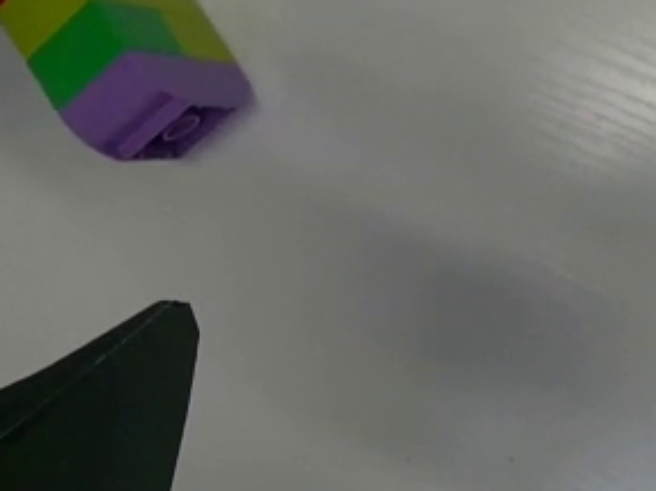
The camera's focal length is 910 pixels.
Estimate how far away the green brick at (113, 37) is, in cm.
27.9
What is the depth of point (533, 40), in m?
0.299
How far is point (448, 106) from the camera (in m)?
0.306
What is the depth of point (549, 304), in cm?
30.0
